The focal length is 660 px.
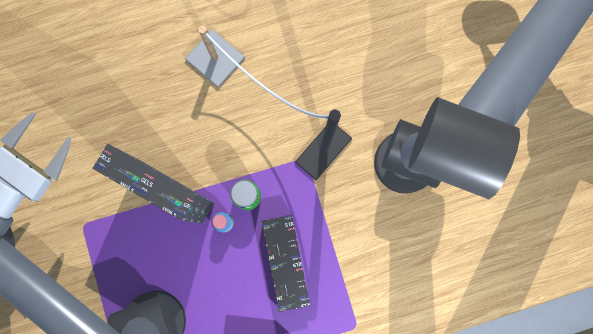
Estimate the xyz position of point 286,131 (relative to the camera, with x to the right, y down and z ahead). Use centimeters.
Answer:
(-2.2, -8.1, 152.5)

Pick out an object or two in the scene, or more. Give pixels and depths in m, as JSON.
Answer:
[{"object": "bottle", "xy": [222, 222], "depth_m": 1.405}, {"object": "box", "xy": [285, 263], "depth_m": 1.426}, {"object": "jar", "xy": [245, 195], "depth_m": 1.391}]

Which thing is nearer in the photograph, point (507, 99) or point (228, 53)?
point (507, 99)

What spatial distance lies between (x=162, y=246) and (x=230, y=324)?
23.2 centimetres

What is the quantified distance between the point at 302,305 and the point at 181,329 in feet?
0.886

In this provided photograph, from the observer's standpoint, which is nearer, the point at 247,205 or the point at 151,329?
the point at 151,329

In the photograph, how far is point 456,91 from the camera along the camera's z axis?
1536mm

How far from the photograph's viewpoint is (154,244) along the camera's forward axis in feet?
4.907

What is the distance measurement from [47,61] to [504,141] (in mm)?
1104

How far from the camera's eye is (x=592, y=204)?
1509 mm

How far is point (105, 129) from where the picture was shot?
1.524m

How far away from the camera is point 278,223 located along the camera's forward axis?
56.50 inches

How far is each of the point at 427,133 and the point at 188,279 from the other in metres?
0.798

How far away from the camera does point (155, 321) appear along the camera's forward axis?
1.305 m

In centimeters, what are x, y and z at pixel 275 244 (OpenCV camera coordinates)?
(-4.5, 16.7, 143.0)

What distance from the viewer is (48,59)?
1.542 m

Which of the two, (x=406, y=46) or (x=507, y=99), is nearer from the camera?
(x=507, y=99)

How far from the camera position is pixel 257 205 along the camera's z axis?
4.885 ft
